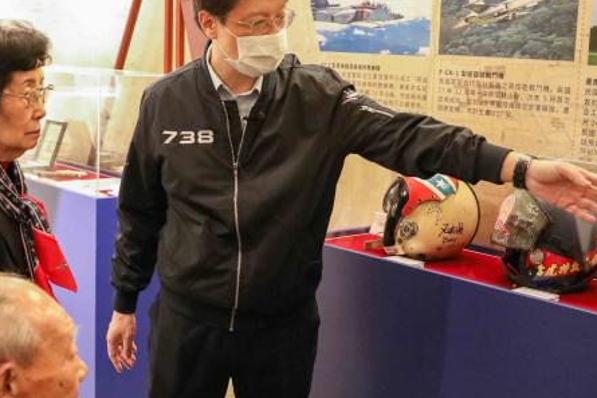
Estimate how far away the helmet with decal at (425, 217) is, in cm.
266.0
